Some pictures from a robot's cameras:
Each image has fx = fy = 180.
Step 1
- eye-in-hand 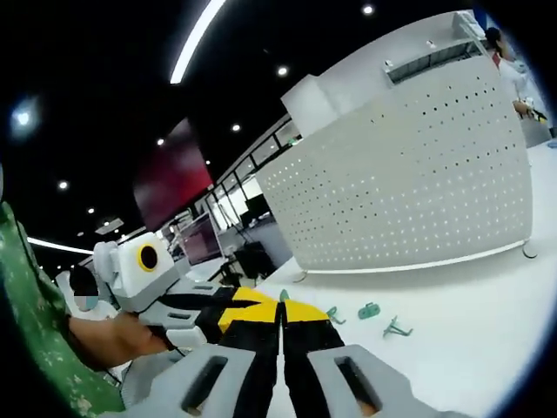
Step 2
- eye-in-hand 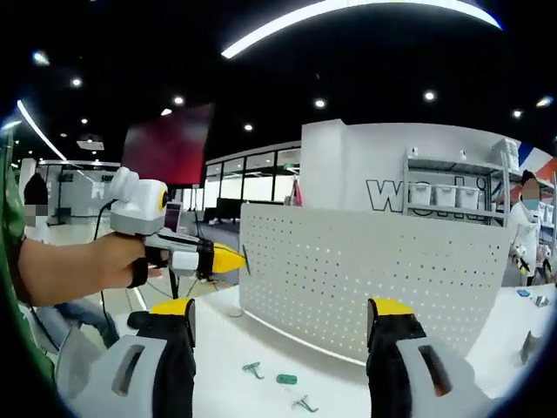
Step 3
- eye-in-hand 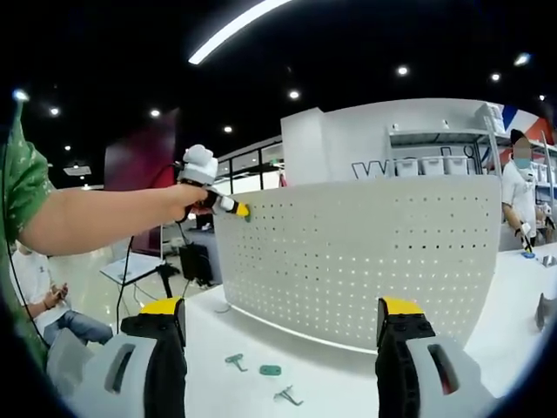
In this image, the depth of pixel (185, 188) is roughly 13.2 inches.
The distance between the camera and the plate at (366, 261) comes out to 11.6 inches.
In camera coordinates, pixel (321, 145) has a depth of 99.9 inches.
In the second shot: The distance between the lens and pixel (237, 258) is 8.8 inches.
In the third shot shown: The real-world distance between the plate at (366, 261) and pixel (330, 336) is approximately 8.1 inches.
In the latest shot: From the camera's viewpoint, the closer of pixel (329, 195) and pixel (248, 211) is pixel (329, 195).
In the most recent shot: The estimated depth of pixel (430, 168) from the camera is 58.0 inches.
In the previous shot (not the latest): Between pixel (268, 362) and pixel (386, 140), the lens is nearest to pixel (268, 362).
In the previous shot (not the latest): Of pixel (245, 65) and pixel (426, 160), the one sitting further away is pixel (245, 65).
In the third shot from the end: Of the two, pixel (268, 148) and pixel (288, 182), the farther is pixel (268, 148).
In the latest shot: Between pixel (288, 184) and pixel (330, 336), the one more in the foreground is pixel (330, 336).
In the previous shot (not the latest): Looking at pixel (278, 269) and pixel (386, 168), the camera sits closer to pixel (278, 269).
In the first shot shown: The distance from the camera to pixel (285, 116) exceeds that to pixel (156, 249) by 140.4 inches.
